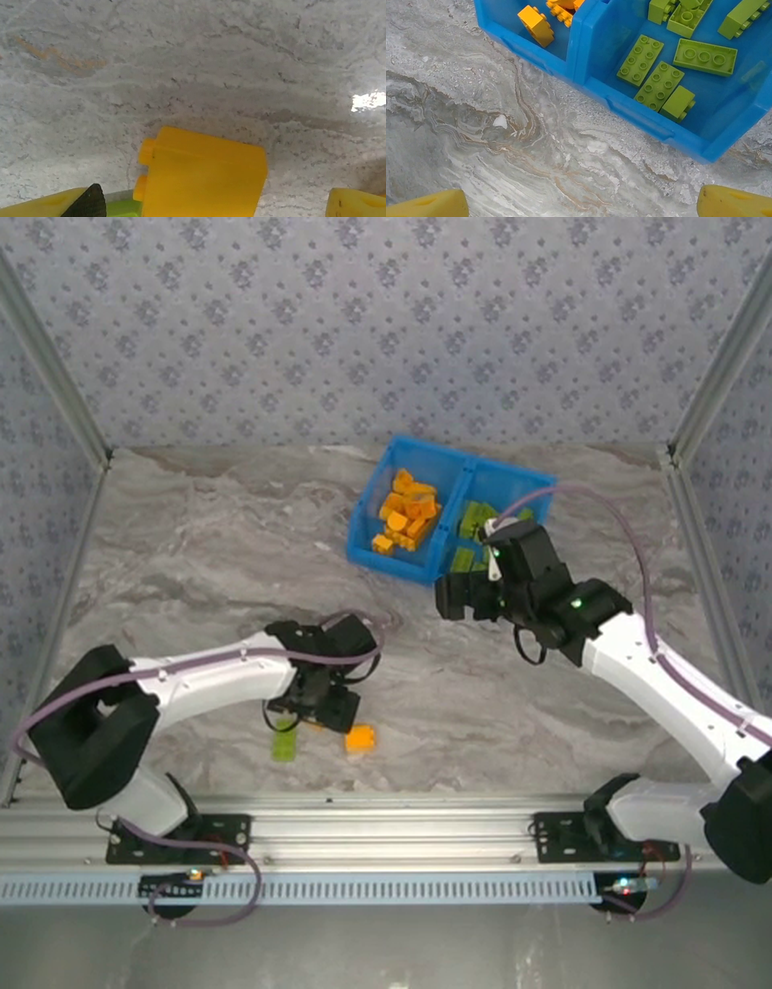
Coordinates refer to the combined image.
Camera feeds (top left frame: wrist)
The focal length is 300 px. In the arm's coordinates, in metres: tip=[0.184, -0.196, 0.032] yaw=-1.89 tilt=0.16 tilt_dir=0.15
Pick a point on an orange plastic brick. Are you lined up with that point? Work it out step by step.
Orange plastic brick: at (203, 183)
Where the gripper would land: (214, 192)
Gap right in the picture ≈ -0.003 m
Gap up in the picture ≈ 0.003 m
Picture right, in the arm's axes = (cos(yaw), sin(yaw)) = (cos(-1.89), sin(-1.89)) = (-0.314, -0.949)
Picture up, in the arm's axes = (-sin(yaw), cos(yaw)) = (0.949, -0.314)
Move = gap right * picture right + gap up * picture up = -0.003 * (-0.314, -0.949) + 0.003 * (0.949, -0.314) = (0.004, 0.002) m
New position = tip + move = (0.184, -0.196) + (0.004, 0.002) = (0.188, -0.194) m
Distance to move = sqrt(0.004^2 + 0.002^2) = 0.004 m
Lined up (within 0.02 m)? 0.004 < 0.02, so yes
